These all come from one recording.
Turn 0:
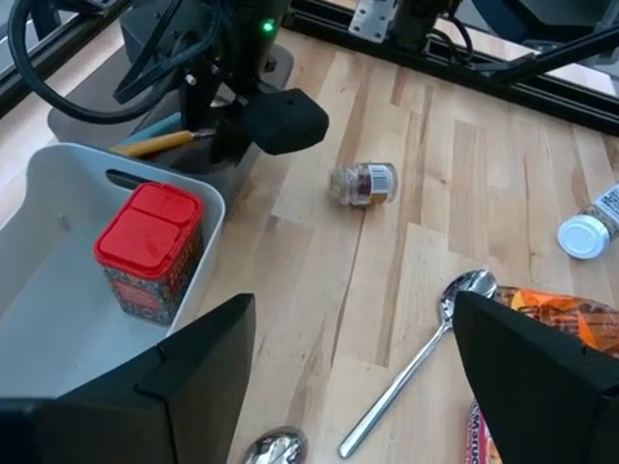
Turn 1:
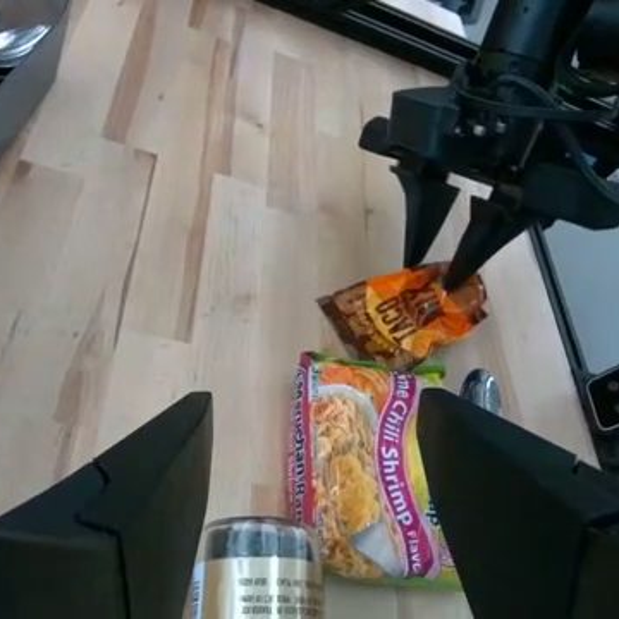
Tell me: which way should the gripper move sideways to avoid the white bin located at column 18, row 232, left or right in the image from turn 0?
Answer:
Right.
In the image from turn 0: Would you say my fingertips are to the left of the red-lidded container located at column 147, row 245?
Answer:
No.
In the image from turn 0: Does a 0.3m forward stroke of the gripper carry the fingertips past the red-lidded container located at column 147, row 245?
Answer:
Yes.
